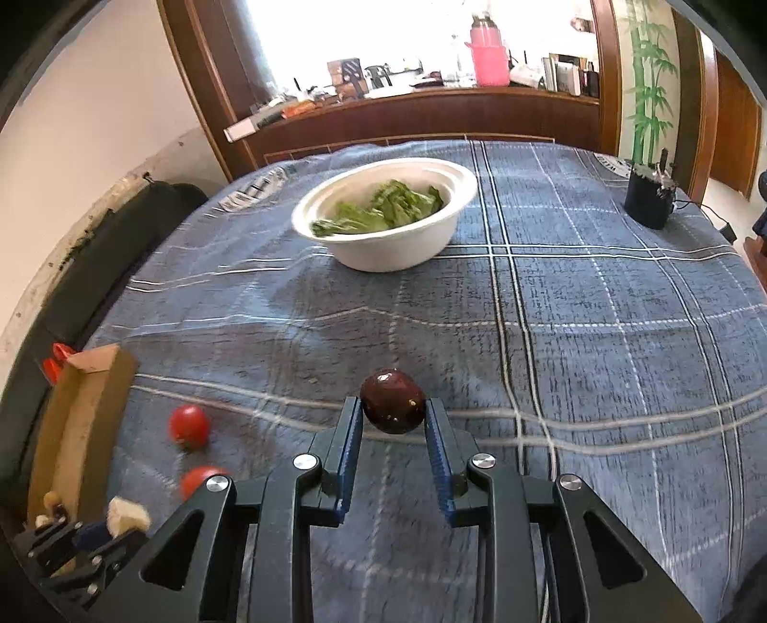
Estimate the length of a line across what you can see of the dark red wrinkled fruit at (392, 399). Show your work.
Actual size ≈ 3.0 cm
Edges: (376, 372), (410, 430)
Size in pixels = √((410 - 376)² + (430 - 372)²) = 67 px
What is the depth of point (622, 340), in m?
0.148
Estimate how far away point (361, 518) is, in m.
0.123
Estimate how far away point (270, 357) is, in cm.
19.8
